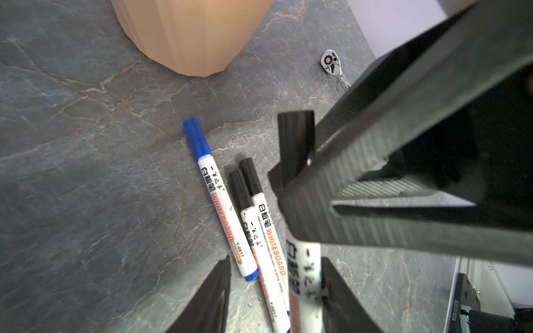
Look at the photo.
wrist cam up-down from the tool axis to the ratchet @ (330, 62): up by 8.9 centimetres
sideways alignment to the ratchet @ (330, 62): right by 10.7 centimetres
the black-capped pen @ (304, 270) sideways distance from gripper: right by 1.3 centimetres
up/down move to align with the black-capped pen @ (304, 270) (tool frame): up by 2.2 centimetres
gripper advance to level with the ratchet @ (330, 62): 29.4 centimetres
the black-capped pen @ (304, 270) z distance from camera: 7.1 centimetres
